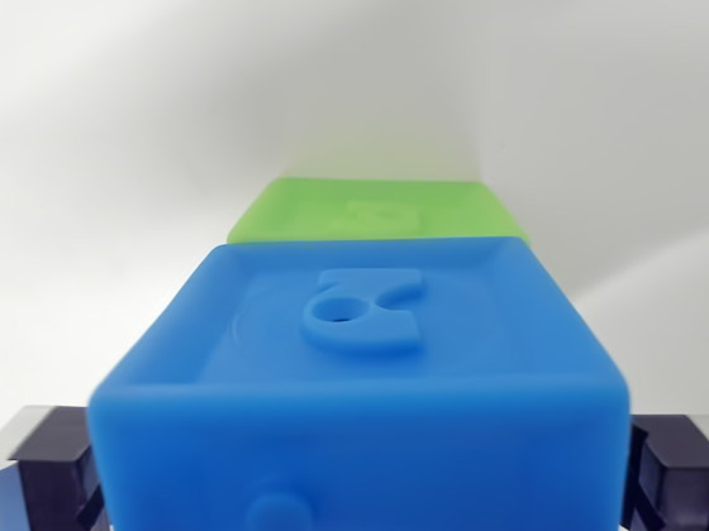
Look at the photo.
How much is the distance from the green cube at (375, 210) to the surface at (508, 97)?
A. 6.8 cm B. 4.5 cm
B
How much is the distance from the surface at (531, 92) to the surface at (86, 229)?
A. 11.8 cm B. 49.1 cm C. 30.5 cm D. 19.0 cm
A
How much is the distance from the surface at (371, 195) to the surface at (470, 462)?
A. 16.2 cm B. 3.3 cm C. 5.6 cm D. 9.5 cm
D
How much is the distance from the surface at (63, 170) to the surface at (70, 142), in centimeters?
0.7 cm
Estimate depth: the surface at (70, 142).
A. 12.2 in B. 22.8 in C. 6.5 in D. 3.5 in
C
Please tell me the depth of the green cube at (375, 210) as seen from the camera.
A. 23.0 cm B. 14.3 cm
B
